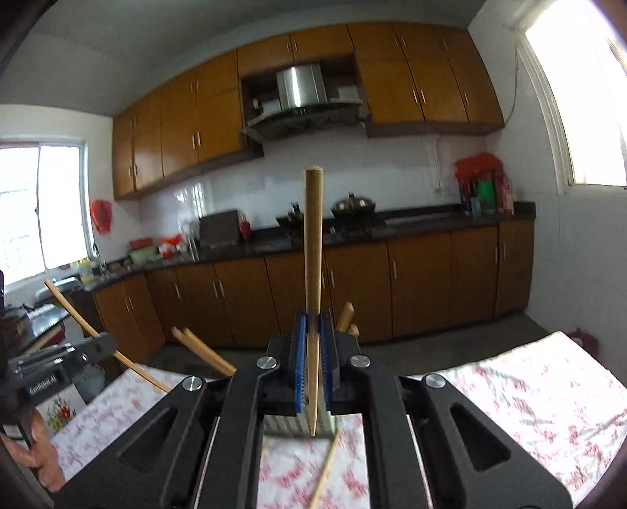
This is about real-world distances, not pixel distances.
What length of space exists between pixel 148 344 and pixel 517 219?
9.579ft

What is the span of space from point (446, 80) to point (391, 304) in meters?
1.671

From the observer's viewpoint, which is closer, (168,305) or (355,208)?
(355,208)

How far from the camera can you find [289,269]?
1.469m

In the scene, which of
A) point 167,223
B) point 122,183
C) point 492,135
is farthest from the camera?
point 167,223

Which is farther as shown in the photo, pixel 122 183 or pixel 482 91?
pixel 122 183

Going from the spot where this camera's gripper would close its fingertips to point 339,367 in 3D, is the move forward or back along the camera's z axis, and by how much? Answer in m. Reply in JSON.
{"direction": "back", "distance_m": 0.056}

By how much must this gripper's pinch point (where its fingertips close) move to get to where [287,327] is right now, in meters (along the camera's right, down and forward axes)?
(-0.170, 0.454, 1.432)

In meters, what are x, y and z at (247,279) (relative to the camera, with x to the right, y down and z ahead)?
(-0.421, 0.162, 1.523)

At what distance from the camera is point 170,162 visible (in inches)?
65.00

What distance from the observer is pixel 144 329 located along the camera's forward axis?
5.093 feet

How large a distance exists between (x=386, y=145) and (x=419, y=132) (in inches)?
11.72

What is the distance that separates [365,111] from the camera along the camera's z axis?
1444 mm

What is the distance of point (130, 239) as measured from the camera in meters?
2.069

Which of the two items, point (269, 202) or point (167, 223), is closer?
point (269, 202)

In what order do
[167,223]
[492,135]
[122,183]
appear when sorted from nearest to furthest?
[492,135] → [122,183] → [167,223]

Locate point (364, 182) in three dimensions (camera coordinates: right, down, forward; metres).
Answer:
(0.406, -0.570, 1.839)

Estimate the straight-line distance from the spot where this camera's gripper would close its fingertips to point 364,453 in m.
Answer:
0.307

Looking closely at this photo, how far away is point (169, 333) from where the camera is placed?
1.763m

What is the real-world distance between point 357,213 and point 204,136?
1289 millimetres

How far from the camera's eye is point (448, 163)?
1690 millimetres

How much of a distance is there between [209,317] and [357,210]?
129.7 centimetres

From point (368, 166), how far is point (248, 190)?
40.31 inches

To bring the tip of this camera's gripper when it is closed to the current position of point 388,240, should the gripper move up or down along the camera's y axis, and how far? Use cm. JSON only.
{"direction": "up", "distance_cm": 11.4}

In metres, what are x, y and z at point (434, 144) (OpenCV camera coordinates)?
(1.006, -0.914, 1.680)

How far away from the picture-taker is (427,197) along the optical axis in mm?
1778

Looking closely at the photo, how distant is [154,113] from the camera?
157.6 centimetres
